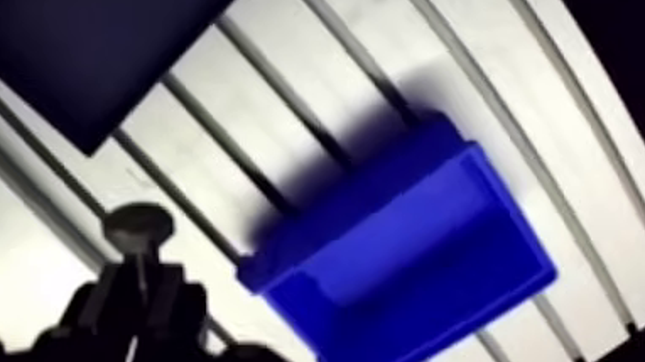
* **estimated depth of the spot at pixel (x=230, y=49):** 38.6 cm
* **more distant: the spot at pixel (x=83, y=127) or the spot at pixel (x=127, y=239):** The spot at pixel (x=83, y=127)
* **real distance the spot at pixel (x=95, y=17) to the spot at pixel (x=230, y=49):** 8.6 cm
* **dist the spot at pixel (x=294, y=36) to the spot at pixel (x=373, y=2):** 5.2 cm
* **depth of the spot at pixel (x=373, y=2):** 37.6 cm
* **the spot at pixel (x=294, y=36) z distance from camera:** 38.3 cm
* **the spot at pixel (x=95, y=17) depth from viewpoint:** 37.0 cm
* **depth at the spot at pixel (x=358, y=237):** 43.2 cm
